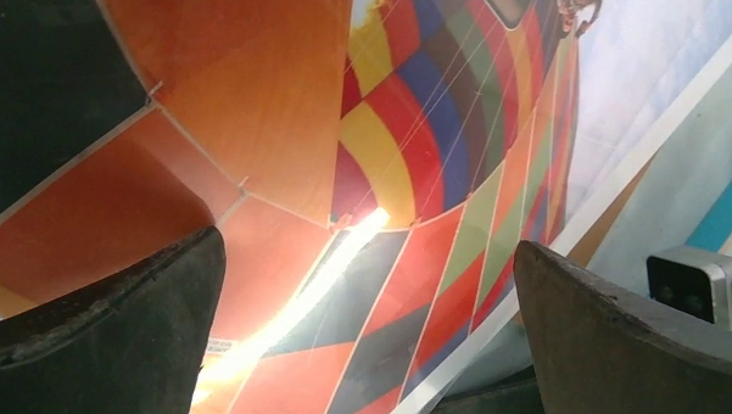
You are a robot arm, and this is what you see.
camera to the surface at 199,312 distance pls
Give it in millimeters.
roughly 140 mm
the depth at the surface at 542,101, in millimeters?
roughly 210 mm
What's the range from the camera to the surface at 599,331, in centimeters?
roughly 9.5 cm
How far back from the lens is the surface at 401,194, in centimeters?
roughly 18.5 cm
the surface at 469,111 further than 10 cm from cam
yes
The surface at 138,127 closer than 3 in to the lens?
no
